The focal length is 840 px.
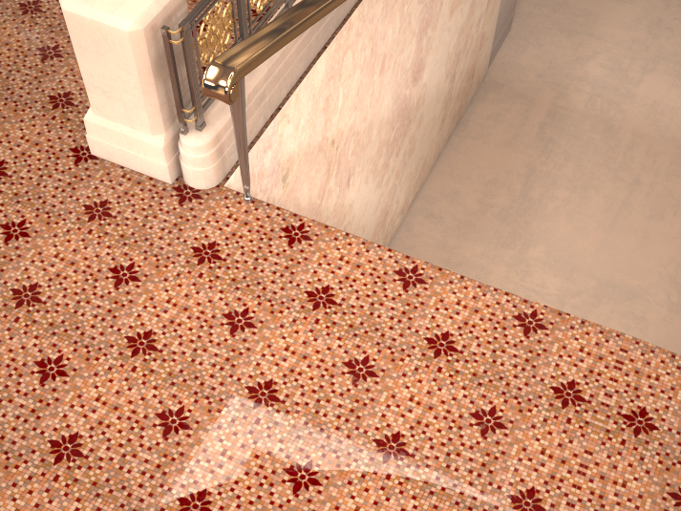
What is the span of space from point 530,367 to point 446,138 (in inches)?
211

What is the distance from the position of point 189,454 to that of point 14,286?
1.15 metres

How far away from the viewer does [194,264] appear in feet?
12.5

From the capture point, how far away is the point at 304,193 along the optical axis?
521cm

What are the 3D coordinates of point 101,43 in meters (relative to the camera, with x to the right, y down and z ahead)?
(-0.97, -0.85, 3.66)

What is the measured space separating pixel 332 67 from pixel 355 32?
0.31 metres

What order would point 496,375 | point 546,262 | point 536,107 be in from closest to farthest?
point 496,375 → point 546,262 → point 536,107

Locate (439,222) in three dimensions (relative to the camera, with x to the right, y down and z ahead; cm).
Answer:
(94, -31, 803)

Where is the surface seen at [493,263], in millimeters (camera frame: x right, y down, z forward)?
(1396, 69, 7719)

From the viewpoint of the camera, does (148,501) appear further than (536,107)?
No

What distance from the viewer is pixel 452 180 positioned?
8.38 meters

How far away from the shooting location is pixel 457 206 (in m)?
8.15

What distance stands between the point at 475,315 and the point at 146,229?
1.54 m

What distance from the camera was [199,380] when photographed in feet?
11.2

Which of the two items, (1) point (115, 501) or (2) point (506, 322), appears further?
(2) point (506, 322)

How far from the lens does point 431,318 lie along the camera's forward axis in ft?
11.9

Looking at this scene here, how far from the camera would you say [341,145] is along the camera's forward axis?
5566 mm

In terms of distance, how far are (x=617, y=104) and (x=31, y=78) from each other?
6.44 meters

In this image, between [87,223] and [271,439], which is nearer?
[271,439]

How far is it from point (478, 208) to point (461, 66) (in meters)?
1.30

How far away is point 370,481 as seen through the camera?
3138 millimetres

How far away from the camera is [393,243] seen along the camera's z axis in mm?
7847

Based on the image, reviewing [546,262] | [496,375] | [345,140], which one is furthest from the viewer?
[546,262]
